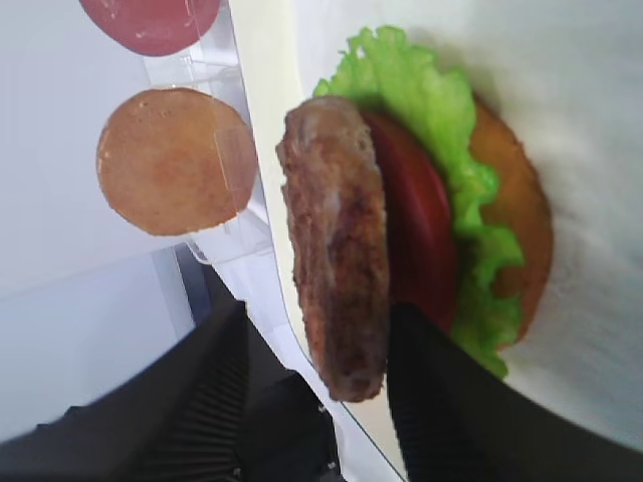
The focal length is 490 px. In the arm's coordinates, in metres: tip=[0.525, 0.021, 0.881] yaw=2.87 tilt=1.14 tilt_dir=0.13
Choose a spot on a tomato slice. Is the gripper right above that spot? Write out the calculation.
Tomato slice: at (422, 236)
Where the gripper would land: (325, 325)
Gap right in the picture ≈ -0.002 m
Gap up in the picture ≈ 0.016 m
Picture right, in the arm's axes = (cos(yaw), sin(yaw)) = (cos(2.87), sin(2.87)) = (-0.963, 0.268)
Picture up, in the arm's axes = (-sin(yaw), cos(yaw)) = (-0.268, -0.963)
Move = gap right × picture right + gap up × picture up = -0.002 × (-0.963, 0.268) + 0.016 × (-0.268, -0.963) = (-0.002, -0.016) m
Target = tip + move = (0.525, 0.021) + (-0.002, -0.016) = (0.523, 0.005) m
Length of the move = √((-0.002)² + (-0.016)²) = 0.016 m
Lined up (within 0.02 m)? 0.016 < 0.02, so yes
